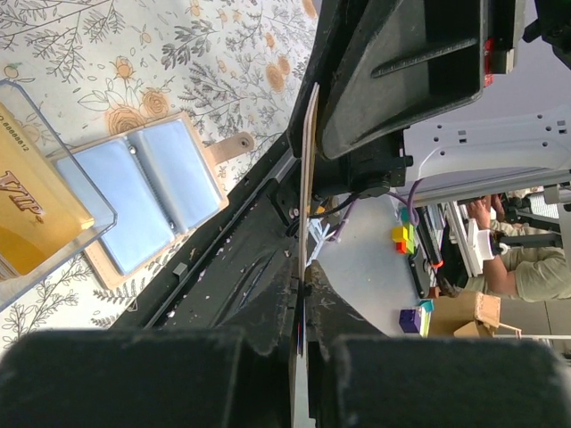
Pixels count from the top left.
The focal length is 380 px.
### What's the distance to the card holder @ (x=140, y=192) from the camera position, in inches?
about 12.9 in

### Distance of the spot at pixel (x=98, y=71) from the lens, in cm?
about 32.2 cm

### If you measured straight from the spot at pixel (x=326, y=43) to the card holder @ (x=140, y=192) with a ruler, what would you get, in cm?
about 23.0 cm

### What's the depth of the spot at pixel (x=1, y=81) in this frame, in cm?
about 25.8 cm

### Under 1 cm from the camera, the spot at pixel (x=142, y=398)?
nope

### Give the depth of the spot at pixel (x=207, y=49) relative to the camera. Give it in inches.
about 17.1 in

